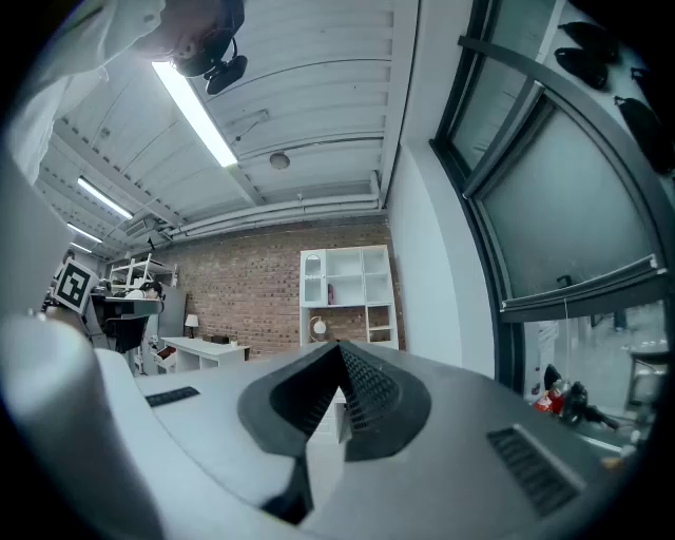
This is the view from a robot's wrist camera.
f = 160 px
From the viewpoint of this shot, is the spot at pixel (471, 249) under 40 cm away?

No.

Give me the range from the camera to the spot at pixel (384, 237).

220.2 cm.

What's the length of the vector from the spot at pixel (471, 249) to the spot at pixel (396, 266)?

122.2 cm.

